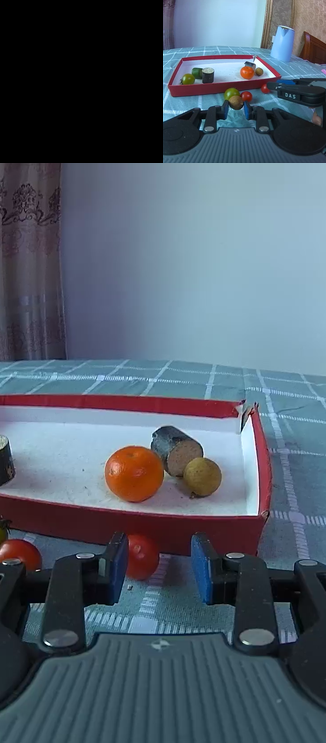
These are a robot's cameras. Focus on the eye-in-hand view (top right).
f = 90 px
Estimate how far from the lens the green tomato at x=188, y=79 is. Round it.
20 centimetres.

How far is the brown longan at x=236, y=102 from me, looking through this camera? Round it.
14 centimetres.

Give me the range from the camera to the red cherry tomato at x=246, y=96. Round it.
20 centimetres.

how far away is the point at x=233, y=85 from the camera in this shot
Round it.
22 centimetres.

Can you see whether the red tray at x=217, y=89 or the blue kettle at x=282, y=44 is farther from the camera?
The blue kettle.

How far off is the point at x=312, y=44 from whoever took this picture? Round it.
103 centimetres.

As seen in the photo, which lies farther from the camera: the point at x=180, y=56 or the point at x=164, y=49?
The point at x=164, y=49.

